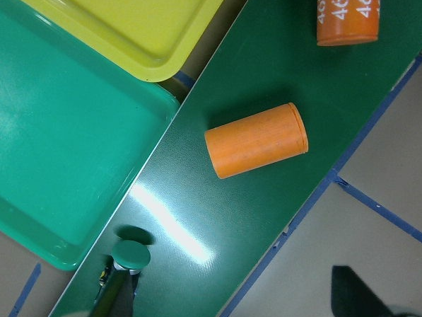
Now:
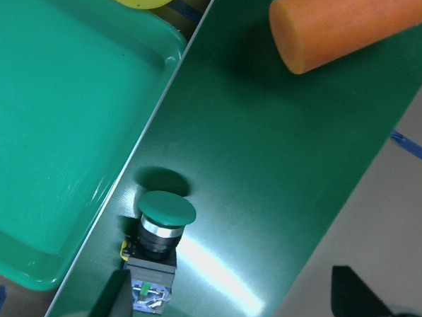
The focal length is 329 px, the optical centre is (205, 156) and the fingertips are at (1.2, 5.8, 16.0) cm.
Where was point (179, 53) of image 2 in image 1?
[174, 114]
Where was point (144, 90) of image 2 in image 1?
[149, 134]
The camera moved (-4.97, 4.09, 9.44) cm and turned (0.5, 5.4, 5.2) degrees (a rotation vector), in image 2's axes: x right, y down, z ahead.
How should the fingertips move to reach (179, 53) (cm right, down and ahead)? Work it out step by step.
Same point in image 1: (174, 114)
Lens distortion: small
Without the rotation = (174, 114) rotated by (-0.5, -5.4, -5.2) degrees = (139, 121)
Parallax in y = 121 − 53 = 68 px
Pixels from centre = 121 − 156 = -35 px
Depth = (focal length × move down − pixels from centre × move ahead) ÷ parallax = (329 × 4.09 − (-35) × 9.44) ÷ 68 = (1345.61 − (-330.4)) ÷ 68 = 1676.01 ÷ 68 = 24.6 cm
Right of the camera = (x − centre x) × depth ÷ focal length = (179 − 205) × 24.6 ÷ 329 = -1.9 cm
Down from the camera = (y − centre y) × depth ÷ focal length = (53 − 156) × 24.6 ÷ 329 = -7.7 cm
From the fingertips = (right, down, depth) − fingertips = (-1.9, -7.7, 24.6) − (1.2, 5.8, 16.0) = (-3.1, -13.5, 8.6) cm
Between the fingers? no
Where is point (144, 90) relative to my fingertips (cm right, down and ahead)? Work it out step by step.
Same point in image 1: (149, 134)
Lens distortion: small
Without the rotation = (149, 134) rotated by (-0.5, -5.4, -5.2) degrees = (115, 143)
Parallax in y = 143 − 90 = 53 px
Pixels from centre = 143 − 156 = -13 px
Depth = (focal length × move down − pixels from centre × move ahead) ÷ parallax = (329 × 4.09 − (-13) × 9.44) ÷ 53 = (1345.61 − (-122.72)) ÷ 53 = 1468.33 ÷ 53 = 27.7 cm
Right of the camera = (x − centre x) × depth ÷ focal length = (144 − 205) × 27.7 ÷ 329 = -5.1 cm
Down from the camera = (y − centre y) × depth ÷ focal length = (90 − 156) × 27.7 ÷ 329 = -5.6 cm
From the fingertips = (right, down, depth) − fingertips = (-5.1, -5.6, 27.7) − (1.2, 5.8, 16.0) = (-6.3, -11.4, 11.7) cm
Between the fingers? no
